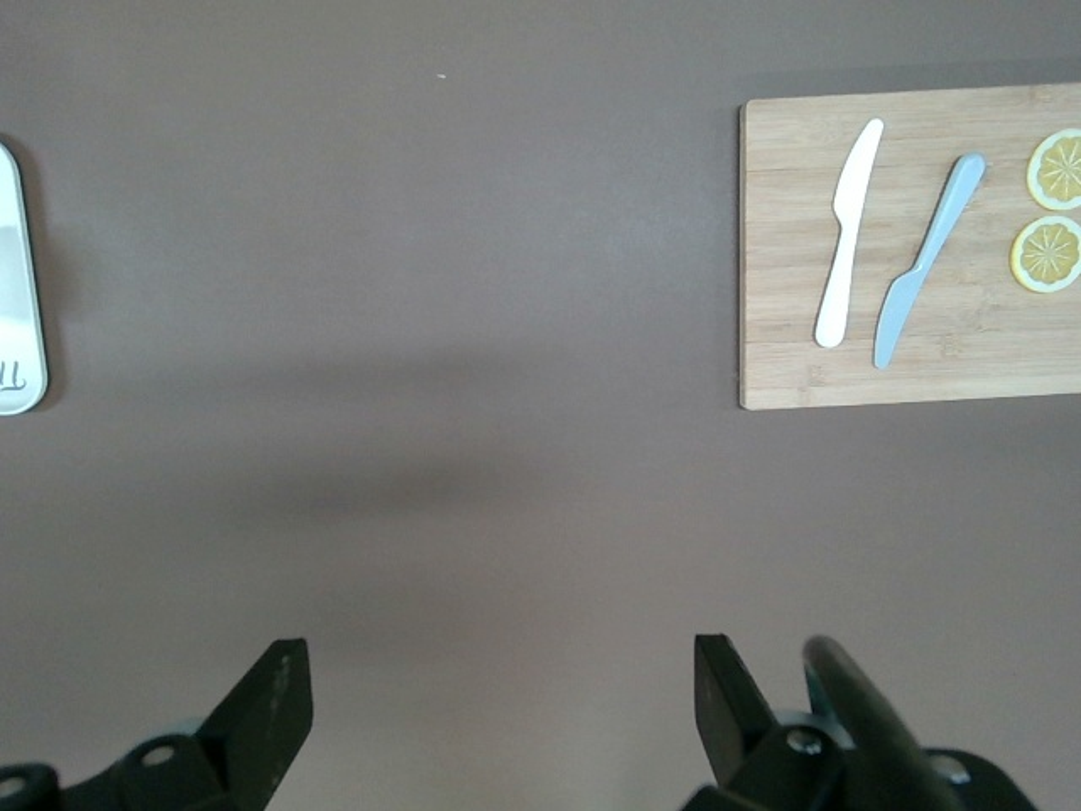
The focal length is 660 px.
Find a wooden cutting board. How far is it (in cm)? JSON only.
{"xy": [982, 337], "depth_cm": 52.1}
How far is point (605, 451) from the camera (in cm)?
54.8
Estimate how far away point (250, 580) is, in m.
0.567
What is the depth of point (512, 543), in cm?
56.2
